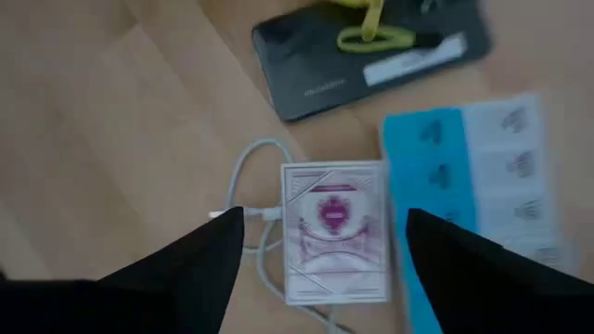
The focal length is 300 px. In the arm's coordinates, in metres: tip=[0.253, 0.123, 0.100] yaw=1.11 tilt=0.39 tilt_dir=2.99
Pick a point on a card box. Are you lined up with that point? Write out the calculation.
Card box: at (331, 231)
Where the gripper would land: (332, 198)
Error right in the image ≈ 0.000 m
Error up in the image ≈ -0.020 m
Image right, in the arm's axes = (cos(yaw), sin(yaw)) = (cos(1.11), sin(1.11)) = (0.445, 0.896)
Image up, in the arm's axes = (-sin(yaw), cos(yaw)) = (-0.896, 0.445)
Move = error right × image right + error up × image up = 0.000 × (0.445, 0.896) + (-0.020) × (-0.896, 0.445) = (0.018, -0.009) m
Goal = tip + move = (0.253, 0.123) + (0.018, -0.009) = (0.271, 0.114) m
Distance to move = √(0.018² + (-0.009)²) = 0.02012 m
Lined up (within 0.02 m)? 0.02012 ≥ 0.02, so no
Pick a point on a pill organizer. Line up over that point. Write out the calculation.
Pill organizer: at (483, 176)
Where the gripper would land: (332, 198)
Error right in the image ≈ 0.102 m
Error up in the image ≈ 0.014 m
Image right, in the arm's axes = (cos(yaw), sin(yaw)) = (cos(1.11), sin(1.11)) = (0.445, 0.896)
Image up, in the arm's axes = (-sin(yaw), cos(yaw)) = (-0.896, 0.445)
Move = error right × image right + error up × image up = 0.102 × (0.445, 0.896) + 0.014 × (-0.896, 0.445) = (0.033, 0.098) m
Goal = tip + move = (0.253, 0.123) + (0.033, 0.098) = (0.286, 0.221) m
Distance to move = √(0.033² + 0.098²) = 0.103 m
Lined up before the move (within 0.02 m)? 0.103 ≥ 0.02, so no
